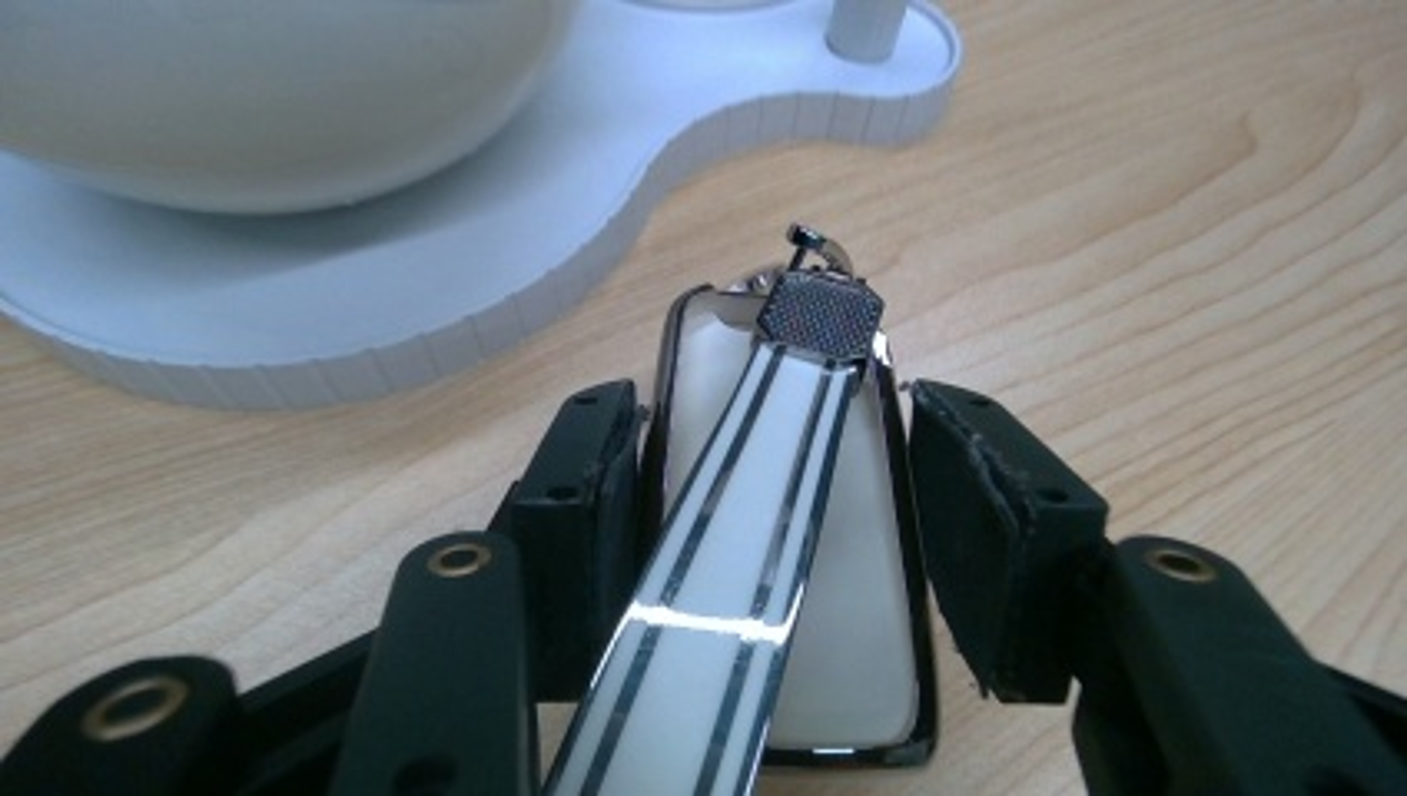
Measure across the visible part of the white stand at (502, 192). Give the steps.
Physical span ≈ 22.8 cm
Edges: (18, 322), (954, 72)
Span in pixels = √((954 - 18)² + (322 - 72)²) = 969 px
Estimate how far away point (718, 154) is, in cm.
19.5
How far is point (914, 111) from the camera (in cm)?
20.0
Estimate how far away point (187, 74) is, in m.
0.104
